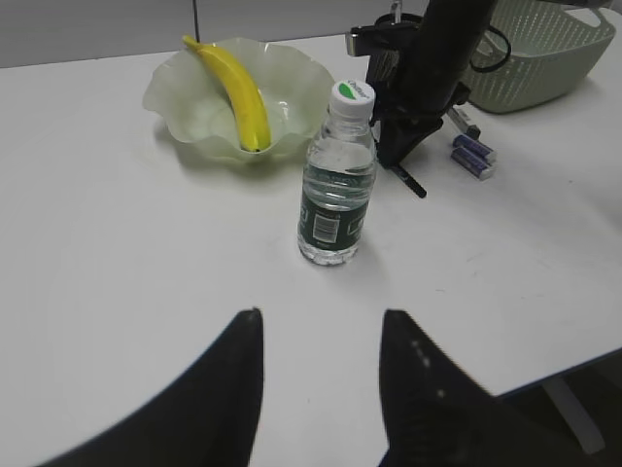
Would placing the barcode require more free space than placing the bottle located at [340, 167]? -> No.
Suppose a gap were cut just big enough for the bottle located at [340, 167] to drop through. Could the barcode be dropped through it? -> Yes.
